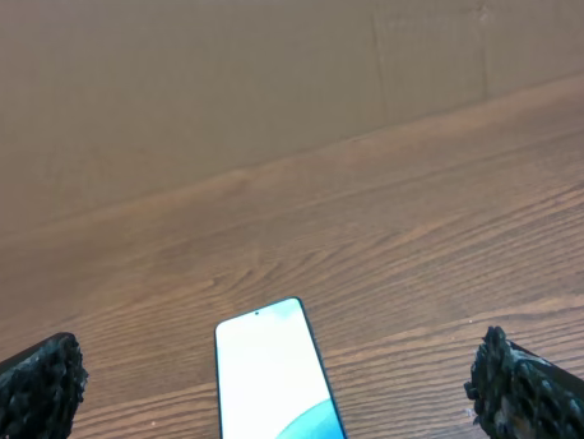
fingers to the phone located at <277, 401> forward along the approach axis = 4.5in.
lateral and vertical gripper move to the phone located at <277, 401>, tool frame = 0.2in to the left, 6.1in down.
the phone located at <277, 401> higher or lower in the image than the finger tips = Lower.
